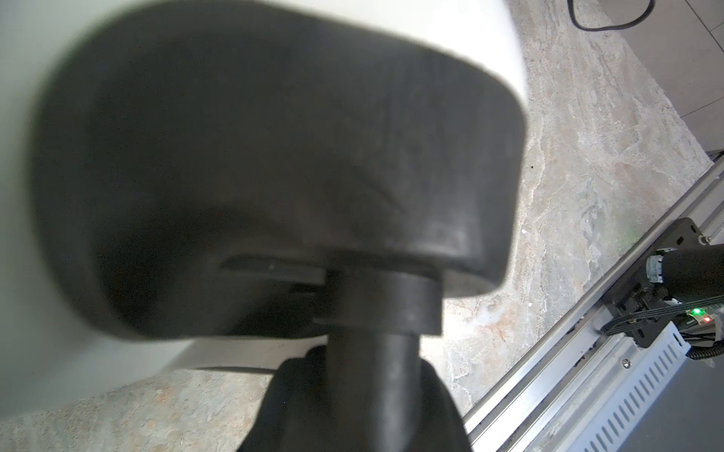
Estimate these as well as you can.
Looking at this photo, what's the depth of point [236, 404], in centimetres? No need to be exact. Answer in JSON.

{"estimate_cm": 22}

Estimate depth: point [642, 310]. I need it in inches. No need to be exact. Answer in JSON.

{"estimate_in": 12}

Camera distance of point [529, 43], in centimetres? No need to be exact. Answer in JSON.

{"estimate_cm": 38}

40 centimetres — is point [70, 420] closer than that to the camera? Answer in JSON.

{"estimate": true}

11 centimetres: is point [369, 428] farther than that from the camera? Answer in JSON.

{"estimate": false}

